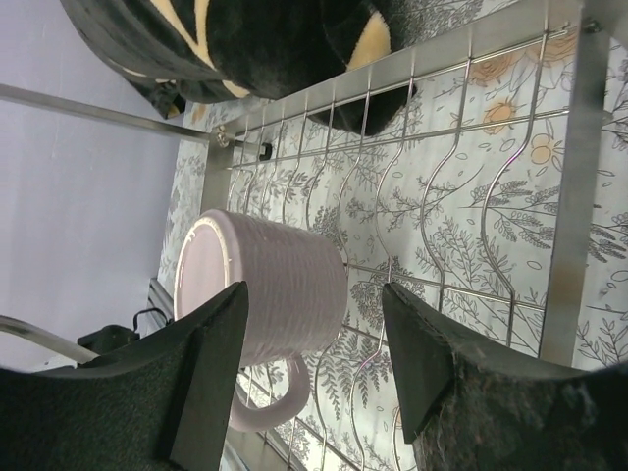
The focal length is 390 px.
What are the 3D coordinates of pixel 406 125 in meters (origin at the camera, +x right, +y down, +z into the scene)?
(0.068, -0.088, 0.293)

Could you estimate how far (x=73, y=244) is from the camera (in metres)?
0.762

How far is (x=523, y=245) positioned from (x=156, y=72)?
46.4 cm

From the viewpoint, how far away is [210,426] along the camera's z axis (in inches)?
3.91

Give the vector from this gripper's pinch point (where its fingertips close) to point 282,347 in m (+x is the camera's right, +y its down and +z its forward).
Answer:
(-0.021, 0.048, 0.088)

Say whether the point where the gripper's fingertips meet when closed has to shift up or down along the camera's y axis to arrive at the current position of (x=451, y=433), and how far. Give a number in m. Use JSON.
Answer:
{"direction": "down", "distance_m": 0.020}

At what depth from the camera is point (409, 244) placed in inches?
11.05

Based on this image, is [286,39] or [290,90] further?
[290,90]

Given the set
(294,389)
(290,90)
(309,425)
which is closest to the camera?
(294,389)

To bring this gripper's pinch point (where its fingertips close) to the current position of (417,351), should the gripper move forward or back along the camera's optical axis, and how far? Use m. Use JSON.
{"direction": "back", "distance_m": 0.049}

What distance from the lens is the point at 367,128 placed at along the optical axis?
1.055 ft

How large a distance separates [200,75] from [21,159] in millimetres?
488

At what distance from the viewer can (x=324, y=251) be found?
25.7 centimetres

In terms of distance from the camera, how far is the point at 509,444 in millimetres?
58

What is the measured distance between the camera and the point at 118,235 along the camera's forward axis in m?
0.808

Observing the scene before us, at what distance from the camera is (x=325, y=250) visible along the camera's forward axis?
259mm

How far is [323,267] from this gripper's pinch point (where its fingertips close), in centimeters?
10.0

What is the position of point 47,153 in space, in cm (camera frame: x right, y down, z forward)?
(-50.2, -16.1, 70.7)

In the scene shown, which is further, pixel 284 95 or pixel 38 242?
pixel 38 242

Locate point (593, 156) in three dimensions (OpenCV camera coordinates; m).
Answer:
(0.103, -0.031, 0.142)

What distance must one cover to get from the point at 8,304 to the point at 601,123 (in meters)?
0.918

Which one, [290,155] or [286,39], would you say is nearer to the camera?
[286,39]

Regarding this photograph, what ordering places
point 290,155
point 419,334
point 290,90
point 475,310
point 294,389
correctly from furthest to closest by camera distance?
point 290,155, point 290,90, point 294,389, point 475,310, point 419,334

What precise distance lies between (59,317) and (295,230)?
0.744 meters

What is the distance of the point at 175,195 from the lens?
785 millimetres

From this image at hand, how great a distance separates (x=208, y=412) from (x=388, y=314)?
0.071 metres

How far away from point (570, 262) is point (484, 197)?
10.4cm
